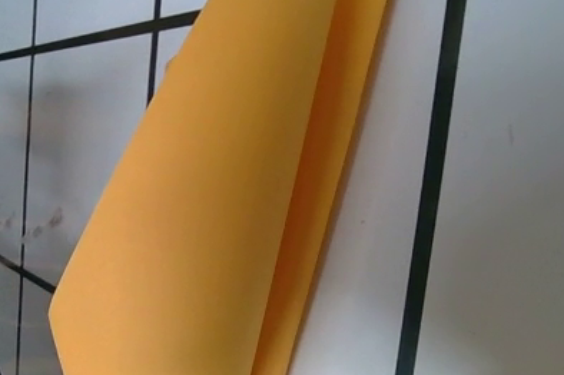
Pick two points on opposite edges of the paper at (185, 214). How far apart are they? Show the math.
Actual size ~ 4.8 cm
Opposite edges: (105, 192), (320, 253)
Size in pixels = sqrt((320 - 105)**2 + (253 - 192)**2) = 223 px
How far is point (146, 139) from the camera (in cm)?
10.9
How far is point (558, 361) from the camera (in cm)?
8.9
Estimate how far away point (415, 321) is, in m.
0.108
